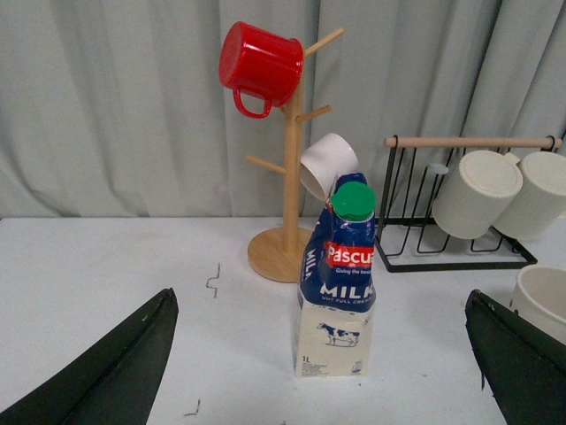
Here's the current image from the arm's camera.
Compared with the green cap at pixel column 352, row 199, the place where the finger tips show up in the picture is lower.
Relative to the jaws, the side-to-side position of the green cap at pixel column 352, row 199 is 4.3 centimeters to the right.
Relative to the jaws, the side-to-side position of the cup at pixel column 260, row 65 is 3.1 centimeters to the left.
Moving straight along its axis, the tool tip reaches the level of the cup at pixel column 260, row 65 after 30.2 centimeters.
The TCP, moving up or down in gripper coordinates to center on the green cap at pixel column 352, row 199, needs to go 5.0 centimeters down.
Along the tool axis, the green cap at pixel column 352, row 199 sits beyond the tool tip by 15.6 centimeters.
